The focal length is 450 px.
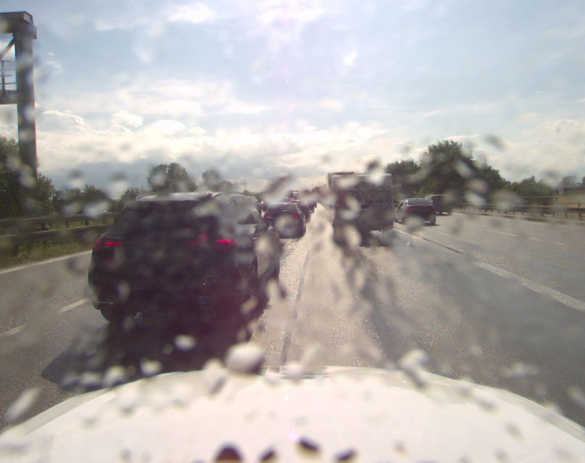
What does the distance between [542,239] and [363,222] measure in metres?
5.75

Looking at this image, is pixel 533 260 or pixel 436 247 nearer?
pixel 533 260

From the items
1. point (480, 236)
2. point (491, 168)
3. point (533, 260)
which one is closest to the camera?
point (533, 260)

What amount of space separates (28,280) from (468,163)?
58.3m

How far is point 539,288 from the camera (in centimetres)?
720

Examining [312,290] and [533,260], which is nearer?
[312,290]

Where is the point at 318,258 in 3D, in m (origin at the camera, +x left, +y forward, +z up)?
(-0.66, 11.56, -0.66)

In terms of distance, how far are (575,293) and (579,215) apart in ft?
71.1

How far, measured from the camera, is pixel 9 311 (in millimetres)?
6380

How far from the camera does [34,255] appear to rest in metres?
12.8

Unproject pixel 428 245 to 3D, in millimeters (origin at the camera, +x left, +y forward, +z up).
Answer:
(-4167, 13810, -376)

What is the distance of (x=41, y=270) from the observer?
10.4m

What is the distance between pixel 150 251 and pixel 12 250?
10414 mm

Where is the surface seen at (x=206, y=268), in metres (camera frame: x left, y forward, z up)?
(0.90, 4.69, -0.36)

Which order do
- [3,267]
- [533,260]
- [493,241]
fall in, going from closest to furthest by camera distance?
[533,260], [3,267], [493,241]

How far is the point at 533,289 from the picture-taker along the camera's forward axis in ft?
23.2

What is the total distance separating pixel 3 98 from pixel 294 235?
11.6 meters

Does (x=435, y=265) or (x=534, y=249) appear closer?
(x=435, y=265)

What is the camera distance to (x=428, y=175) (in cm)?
6418

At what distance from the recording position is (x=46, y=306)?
21.8 ft

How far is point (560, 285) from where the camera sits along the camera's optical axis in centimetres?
749

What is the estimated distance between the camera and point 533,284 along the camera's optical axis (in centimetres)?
750

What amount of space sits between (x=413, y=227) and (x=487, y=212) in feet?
50.2
